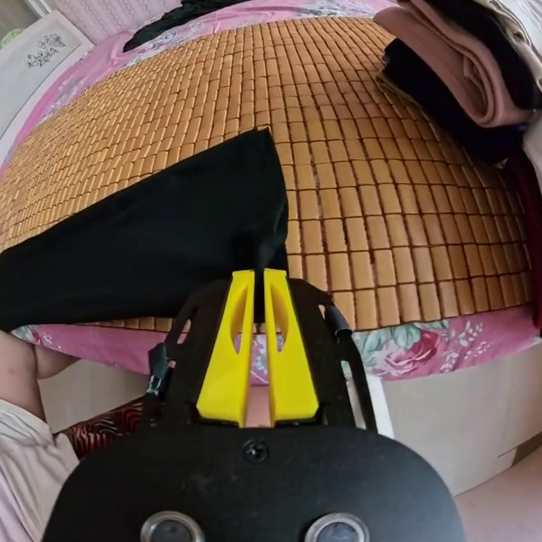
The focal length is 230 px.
### Give the depth of the spot at [453, 334] relative to the camera. Measure in inches. Just the number.
9

### Give the depth of the spot at [125, 349] relative to the camera. Measure in inches. Just the number.
11

### Give the depth of the spot at [417, 323] relative to the camera. Measure in inches. Just the number.
9

### Give the depth of the spot at [303, 129] relative to the camera. Measure in inches. Just the number.
12

### Give the depth of the spot at [180, 80] relative to the camera. Measure in inches. Just the number.
17

### Give the depth of the spot at [340, 166] relative to the camera. Measure in inches. Just the number.
11

### How far does the camera sit from the spot at [380, 87], in inches? Just the number.
13

### Work out how far the spot at [303, 129] is from the spot at [453, 334]. Measure in inches. Just the number.
13

